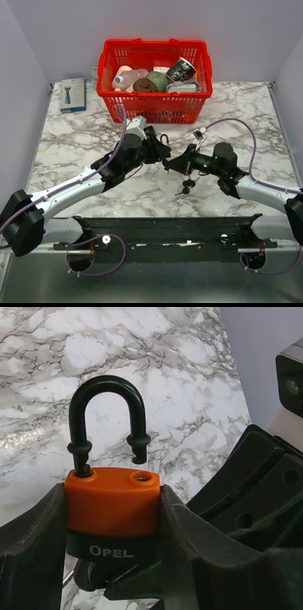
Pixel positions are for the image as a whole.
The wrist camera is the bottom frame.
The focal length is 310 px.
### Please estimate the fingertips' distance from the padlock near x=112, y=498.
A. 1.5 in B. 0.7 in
B

